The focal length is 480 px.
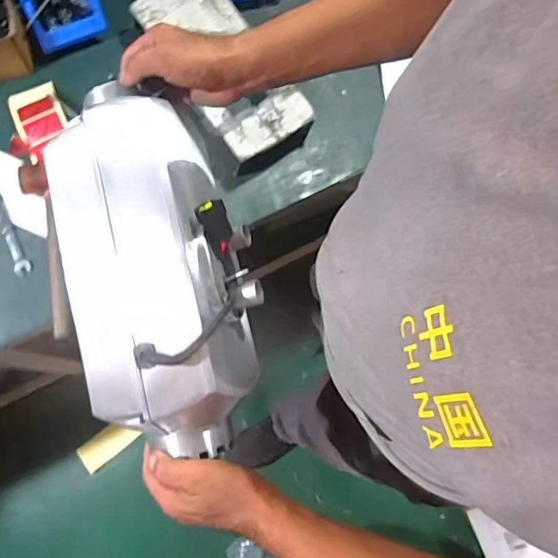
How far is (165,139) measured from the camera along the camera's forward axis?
1.616 ft

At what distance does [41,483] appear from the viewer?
1.308 meters

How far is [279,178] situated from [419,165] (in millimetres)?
534

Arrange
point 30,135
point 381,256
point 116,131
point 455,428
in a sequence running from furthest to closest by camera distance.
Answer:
point 30,135 > point 116,131 > point 381,256 > point 455,428

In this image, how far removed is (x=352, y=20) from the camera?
0.446 m

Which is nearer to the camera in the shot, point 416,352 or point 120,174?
point 416,352

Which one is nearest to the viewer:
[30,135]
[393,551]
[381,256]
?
[381,256]

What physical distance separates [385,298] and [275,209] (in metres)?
0.503

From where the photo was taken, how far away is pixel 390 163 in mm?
319

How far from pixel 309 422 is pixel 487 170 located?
73.7 centimetres

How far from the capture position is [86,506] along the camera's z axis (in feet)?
4.463

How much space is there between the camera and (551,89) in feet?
0.653

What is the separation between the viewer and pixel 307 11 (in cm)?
44.5

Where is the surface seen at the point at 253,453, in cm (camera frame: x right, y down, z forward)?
(-7.7, 45.3, 125.0)

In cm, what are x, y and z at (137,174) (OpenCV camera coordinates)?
(-15.3, -11.2, 49.6)

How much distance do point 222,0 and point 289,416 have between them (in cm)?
90.5

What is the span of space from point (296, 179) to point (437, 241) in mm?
560

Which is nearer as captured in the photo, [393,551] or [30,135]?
[393,551]

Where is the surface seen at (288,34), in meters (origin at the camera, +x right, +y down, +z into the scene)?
(0.004, -0.224, 0.450)

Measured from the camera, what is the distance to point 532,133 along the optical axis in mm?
207

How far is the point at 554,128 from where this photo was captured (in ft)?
0.647

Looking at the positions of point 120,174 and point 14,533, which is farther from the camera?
point 14,533

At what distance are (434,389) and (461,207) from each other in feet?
0.296
